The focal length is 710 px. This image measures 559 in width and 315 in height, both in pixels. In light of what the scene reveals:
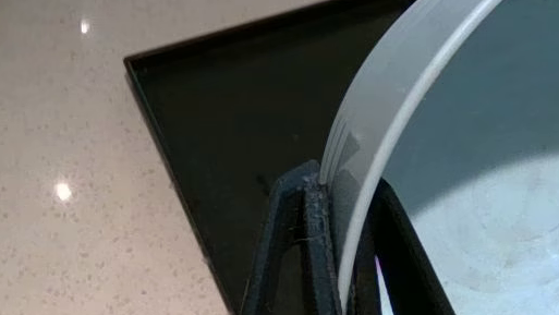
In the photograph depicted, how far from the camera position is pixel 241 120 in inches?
20.08

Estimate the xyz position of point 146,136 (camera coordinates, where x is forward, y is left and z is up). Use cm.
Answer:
(50.9, 9.6, 1.4)

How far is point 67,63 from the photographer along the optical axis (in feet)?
1.81

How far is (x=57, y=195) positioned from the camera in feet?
1.55

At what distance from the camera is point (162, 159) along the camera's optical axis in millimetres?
483

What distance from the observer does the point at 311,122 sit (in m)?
0.51

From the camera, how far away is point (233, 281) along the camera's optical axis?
1.399ft

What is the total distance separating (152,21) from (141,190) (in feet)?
0.56

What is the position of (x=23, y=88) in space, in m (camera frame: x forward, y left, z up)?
(0.535, 0.193, 0.051)

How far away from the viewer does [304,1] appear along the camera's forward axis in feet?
1.99

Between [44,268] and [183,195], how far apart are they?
0.324 ft

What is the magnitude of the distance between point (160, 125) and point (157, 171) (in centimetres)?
3.6

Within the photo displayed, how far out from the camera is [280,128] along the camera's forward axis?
0.51 metres

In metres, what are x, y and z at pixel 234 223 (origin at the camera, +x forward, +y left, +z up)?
(0.455, 0.029, -0.044)

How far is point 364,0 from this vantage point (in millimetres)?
588

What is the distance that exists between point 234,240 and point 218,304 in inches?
1.73
